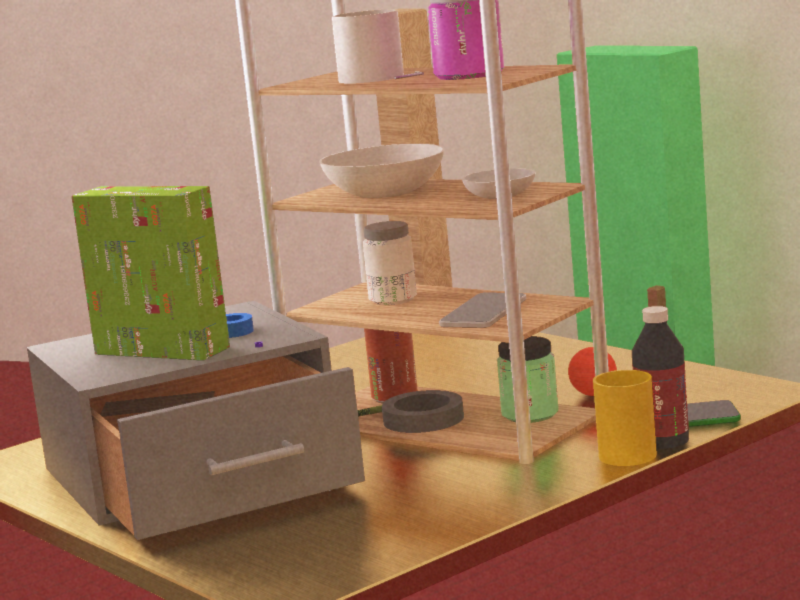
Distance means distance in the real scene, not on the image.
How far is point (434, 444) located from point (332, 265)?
279.6cm

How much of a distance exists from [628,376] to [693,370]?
33.4 cm

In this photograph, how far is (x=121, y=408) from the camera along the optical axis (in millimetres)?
2034

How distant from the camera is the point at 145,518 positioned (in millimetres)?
1865

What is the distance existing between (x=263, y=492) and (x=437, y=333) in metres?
0.308

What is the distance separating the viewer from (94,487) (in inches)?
76.64

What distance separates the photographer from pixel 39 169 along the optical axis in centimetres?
526.8

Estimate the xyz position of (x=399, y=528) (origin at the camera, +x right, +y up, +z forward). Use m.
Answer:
(-0.001, -0.257, 1.855)

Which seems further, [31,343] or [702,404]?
[31,343]

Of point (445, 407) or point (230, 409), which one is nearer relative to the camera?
point (230, 409)

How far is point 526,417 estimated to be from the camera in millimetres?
2005

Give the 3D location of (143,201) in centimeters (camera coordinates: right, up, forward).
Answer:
(-30.7, 11.8, 197.6)

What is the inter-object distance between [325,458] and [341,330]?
117.21 inches

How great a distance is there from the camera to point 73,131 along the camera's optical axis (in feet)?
16.961

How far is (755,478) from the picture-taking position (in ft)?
12.497

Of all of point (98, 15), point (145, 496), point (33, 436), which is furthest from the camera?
point (98, 15)

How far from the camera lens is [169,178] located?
16.588 feet
